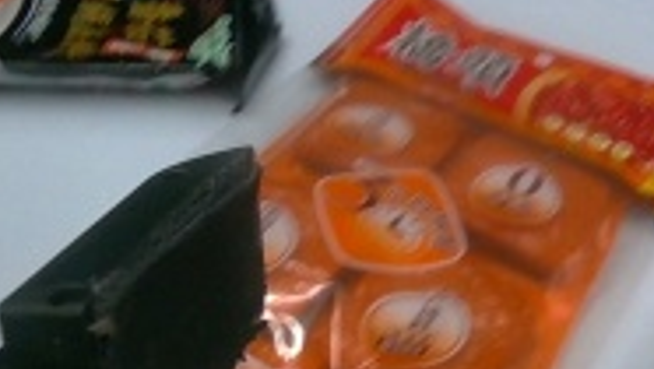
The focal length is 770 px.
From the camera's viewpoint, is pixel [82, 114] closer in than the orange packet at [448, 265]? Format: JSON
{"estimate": false}
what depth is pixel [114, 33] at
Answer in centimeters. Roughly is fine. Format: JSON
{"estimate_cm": 37}
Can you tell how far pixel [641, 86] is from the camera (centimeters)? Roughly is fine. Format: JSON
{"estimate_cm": 36}
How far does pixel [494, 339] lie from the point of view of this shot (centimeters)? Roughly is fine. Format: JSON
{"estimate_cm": 24}
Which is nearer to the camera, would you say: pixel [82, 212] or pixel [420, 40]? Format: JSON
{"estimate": "pixel [82, 212]"}
